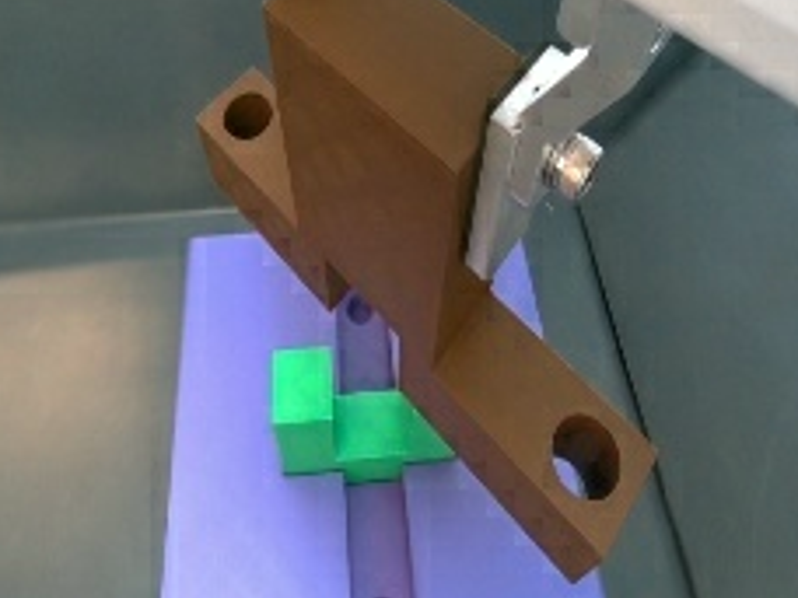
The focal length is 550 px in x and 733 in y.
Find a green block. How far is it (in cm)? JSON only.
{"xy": [302, 379], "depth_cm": 27.3}
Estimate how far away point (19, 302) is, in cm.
40.9
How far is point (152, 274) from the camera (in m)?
0.42
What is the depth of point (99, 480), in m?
0.35
